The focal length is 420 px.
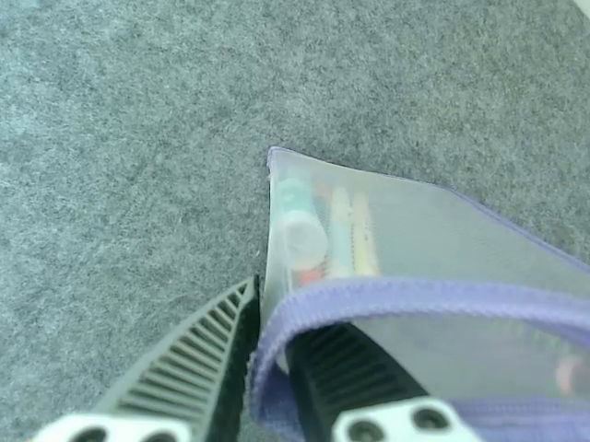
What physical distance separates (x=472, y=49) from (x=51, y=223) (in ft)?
1.086

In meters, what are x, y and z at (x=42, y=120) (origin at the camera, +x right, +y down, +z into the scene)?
(-0.145, -0.059, 0.242)

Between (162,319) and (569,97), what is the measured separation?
38.4 centimetres

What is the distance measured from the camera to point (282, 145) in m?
0.287

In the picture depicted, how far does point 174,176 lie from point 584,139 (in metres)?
0.356

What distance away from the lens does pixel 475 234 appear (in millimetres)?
318

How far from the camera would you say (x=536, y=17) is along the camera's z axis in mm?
359

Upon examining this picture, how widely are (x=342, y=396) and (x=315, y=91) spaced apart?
0.806ft

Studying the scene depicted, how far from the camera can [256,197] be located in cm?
28.0

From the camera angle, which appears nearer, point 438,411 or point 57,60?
point 438,411

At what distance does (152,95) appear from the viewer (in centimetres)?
26.1

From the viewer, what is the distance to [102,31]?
0.253 m

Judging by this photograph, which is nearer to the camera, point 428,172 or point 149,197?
point 149,197

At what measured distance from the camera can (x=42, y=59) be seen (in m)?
0.243

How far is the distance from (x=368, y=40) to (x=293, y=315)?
10.48 inches

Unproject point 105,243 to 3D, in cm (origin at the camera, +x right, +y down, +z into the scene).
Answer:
(-11.3, 1.3, 25.1)

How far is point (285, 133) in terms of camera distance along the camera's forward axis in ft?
0.943

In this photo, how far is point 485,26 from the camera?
34.1 cm

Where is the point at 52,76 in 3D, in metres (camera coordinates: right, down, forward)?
(-0.141, -0.085, 0.244)

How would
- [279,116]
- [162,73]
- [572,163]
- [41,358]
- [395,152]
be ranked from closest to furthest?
1. [41,358]
2. [162,73]
3. [279,116]
4. [395,152]
5. [572,163]

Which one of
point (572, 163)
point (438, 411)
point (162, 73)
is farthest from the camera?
point (572, 163)

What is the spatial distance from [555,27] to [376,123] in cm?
20.3

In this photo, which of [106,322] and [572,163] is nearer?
[106,322]
